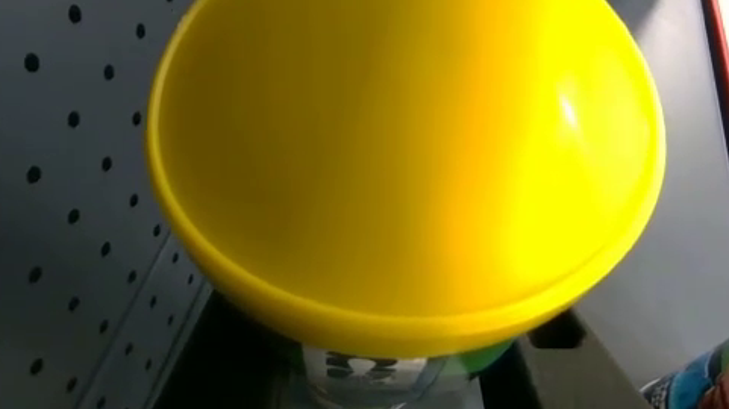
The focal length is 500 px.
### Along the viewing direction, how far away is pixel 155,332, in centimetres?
approx. 23.8 centimetres

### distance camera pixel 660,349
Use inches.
approx. 9.3 inches

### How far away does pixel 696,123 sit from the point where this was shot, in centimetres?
approx. 31.4 centimetres

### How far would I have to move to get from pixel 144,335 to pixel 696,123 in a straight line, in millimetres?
approx. 341 millimetres

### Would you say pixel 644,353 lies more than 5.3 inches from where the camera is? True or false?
true

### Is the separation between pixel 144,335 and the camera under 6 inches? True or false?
false

